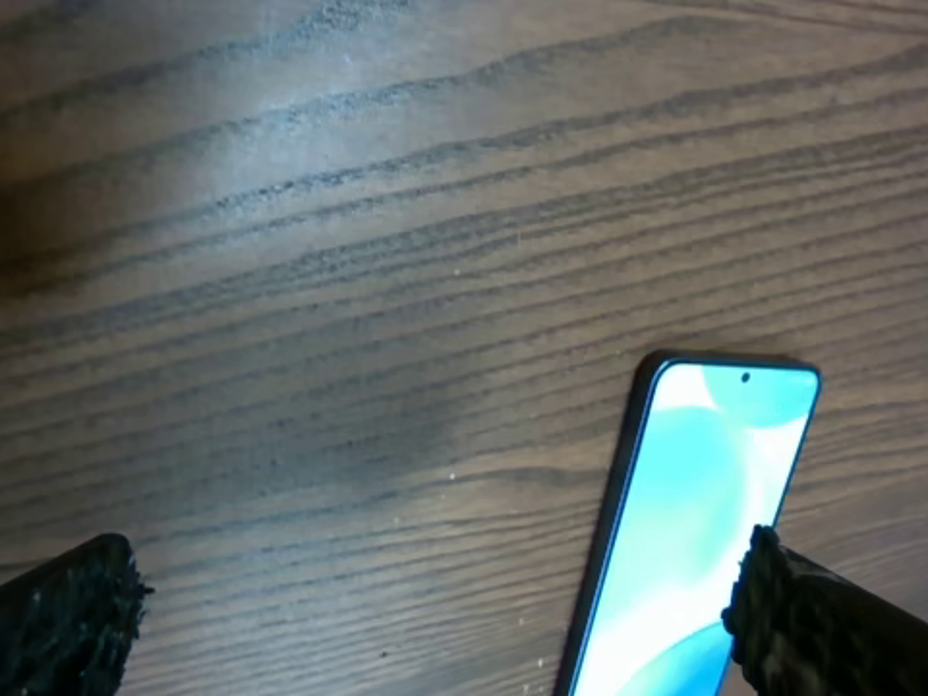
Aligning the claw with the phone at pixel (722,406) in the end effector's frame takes 8.9cm right and 3.2cm down.
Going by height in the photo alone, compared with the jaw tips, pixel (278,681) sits lower.
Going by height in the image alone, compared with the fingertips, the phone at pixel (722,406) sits higher.
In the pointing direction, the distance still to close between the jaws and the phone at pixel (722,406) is 10.2cm.
